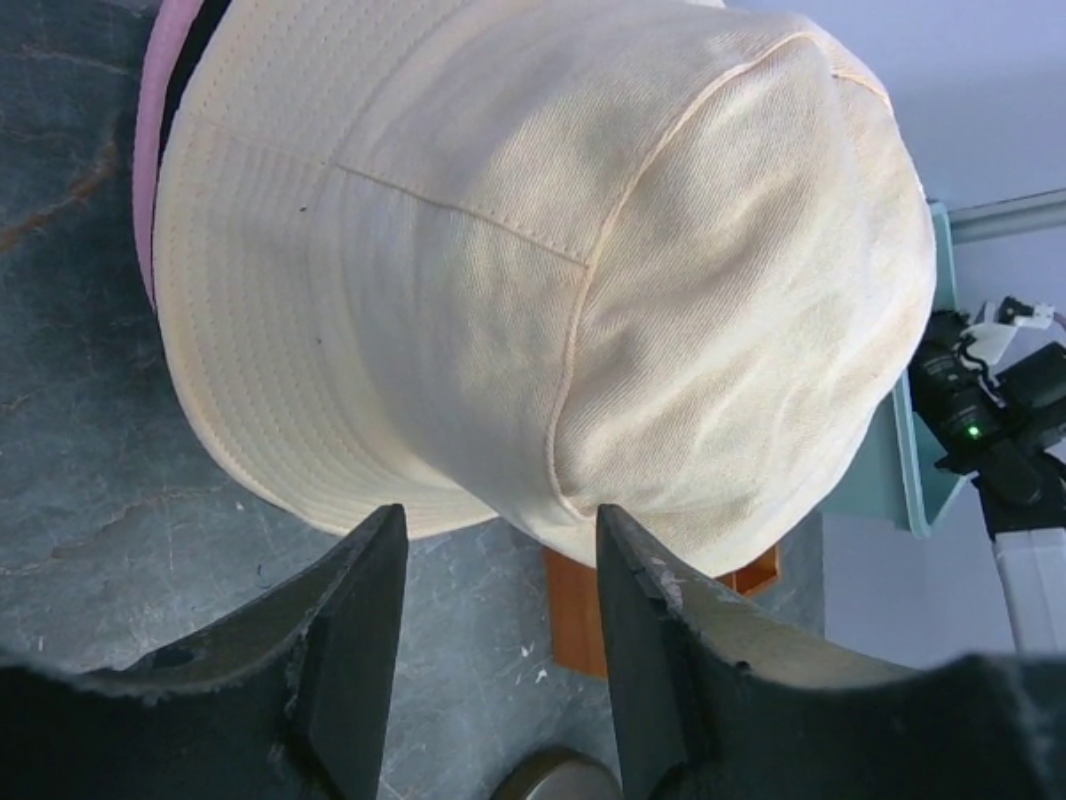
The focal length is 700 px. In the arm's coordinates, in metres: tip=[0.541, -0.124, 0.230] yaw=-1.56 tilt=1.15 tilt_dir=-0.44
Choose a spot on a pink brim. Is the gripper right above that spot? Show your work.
Pink brim: at (165, 43)
Spot straight below the gripper: (163, 501)
Gap right in the image ≈ -0.038 m
Gap up in the image ≈ 0.143 m
Image right, in the arm's axes = (cos(yaw), sin(yaw)) = (cos(-1.56), sin(-1.56)) = (0.011, -1.000)
Image up, in the arm's axes = (-sin(yaw), cos(yaw)) = (1.000, 0.011)
Move = gap right * image right + gap up * image up = -0.038 * (0.011, -1.000) + 0.143 * (1.000, 0.011) = (0.143, 0.040) m
Target = tip + move = (0.541, -0.124) + (0.143, 0.040) = (0.684, -0.084) m
Distance to move = sqrt(0.143^2 + 0.040^2) = 0.148 m
Lined up (within 0.02 m)? 0.148 >= 0.02, so no
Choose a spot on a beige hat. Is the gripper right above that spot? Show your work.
Beige hat: at (527, 261)
Spot straight below the gripper: (163, 501)
Gap right in the image ≈ 0.004 m
Gap up in the image ≈ 0.056 m
Image right, in the arm's axes = (cos(yaw), sin(yaw)) = (cos(-1.56), sin(-1.56)) = (0.011, -1.000)
Image up, in the arm's axes = (-sin(yaw), cos(yaw)) = (1.000, 0.011)
Move = gap right * image right + gap up * image up = 0.004 * (0.011, -1.000) + 0.056 * (1.000, 0.011) = (0.056, -0.003) m
Target = tip + move = (0.541, -0.124) + (0.056, -0.003) = (0.597, -0.127) m
Distance to move = sqrt(0.056^2 + (-0.003)^2) = 0.056 m
Lined up (within 0.02 m)? 0.056 >= 0.02, so no
